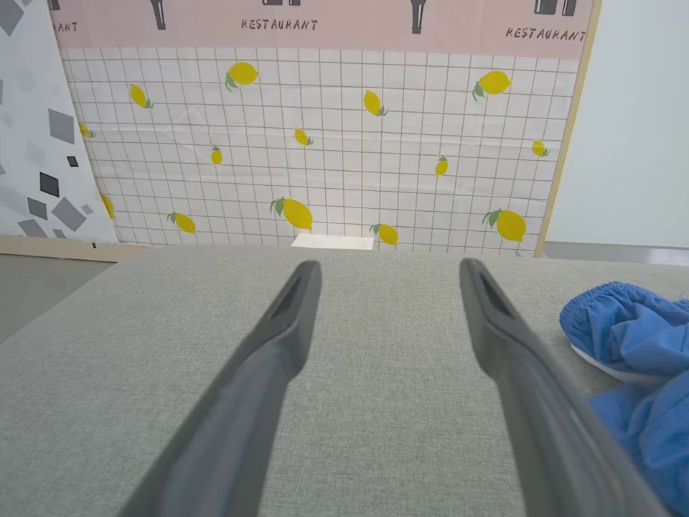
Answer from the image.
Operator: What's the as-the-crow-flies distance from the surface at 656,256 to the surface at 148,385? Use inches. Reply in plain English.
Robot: Close to 55.2 inches.
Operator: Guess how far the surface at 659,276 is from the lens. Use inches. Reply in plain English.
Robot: 15.3 inches.
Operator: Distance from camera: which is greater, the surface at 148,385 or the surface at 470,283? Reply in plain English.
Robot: It would be the surface at 148,385.
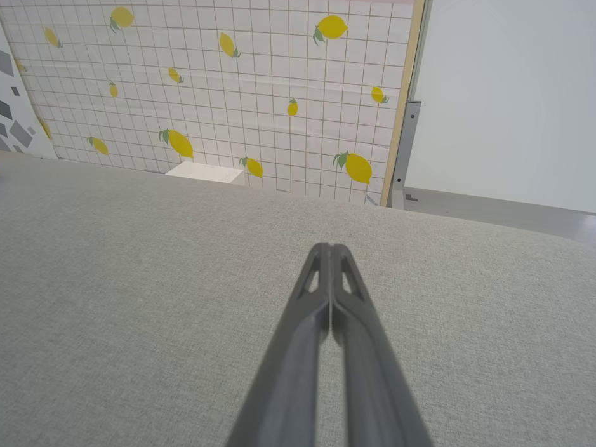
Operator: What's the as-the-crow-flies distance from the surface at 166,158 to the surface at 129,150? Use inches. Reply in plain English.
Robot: Close to 5.7 inches.
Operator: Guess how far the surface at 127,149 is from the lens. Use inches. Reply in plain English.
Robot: 44.4 inches.
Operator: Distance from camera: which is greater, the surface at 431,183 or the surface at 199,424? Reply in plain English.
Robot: It would be the surface at 431,183.
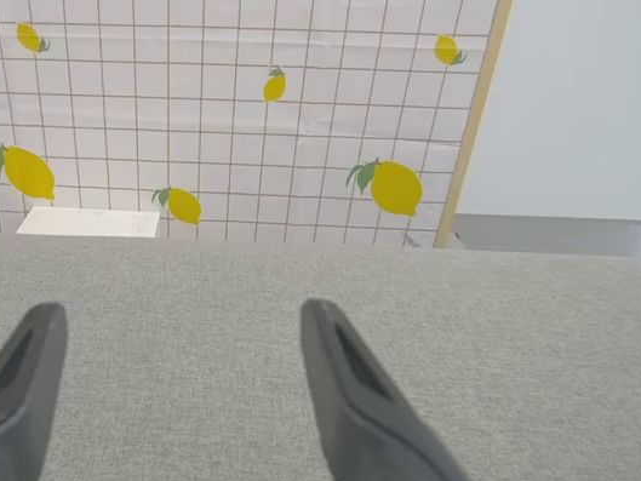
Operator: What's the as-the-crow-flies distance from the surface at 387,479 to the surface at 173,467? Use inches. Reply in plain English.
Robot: Close to 7.8 inches.
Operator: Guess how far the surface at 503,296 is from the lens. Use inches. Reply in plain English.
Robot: 16.9 inches.
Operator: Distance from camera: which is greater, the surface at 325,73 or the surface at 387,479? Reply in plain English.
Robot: It would be the surface at 325,73.
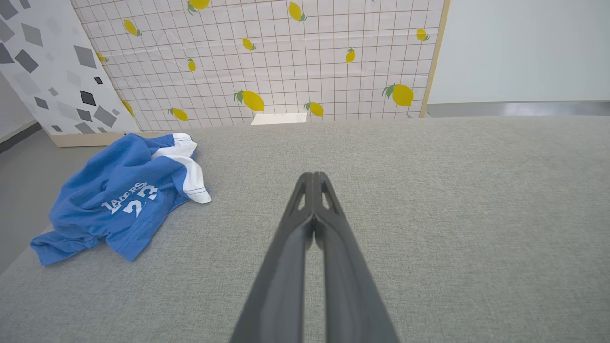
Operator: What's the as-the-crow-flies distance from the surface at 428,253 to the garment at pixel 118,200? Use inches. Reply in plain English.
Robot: Close to 12.6 inches.
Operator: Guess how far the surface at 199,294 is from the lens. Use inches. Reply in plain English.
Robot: 7.9 inches.
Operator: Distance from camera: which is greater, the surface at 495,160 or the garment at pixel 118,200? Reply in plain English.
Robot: It would be the surface at 495,160.
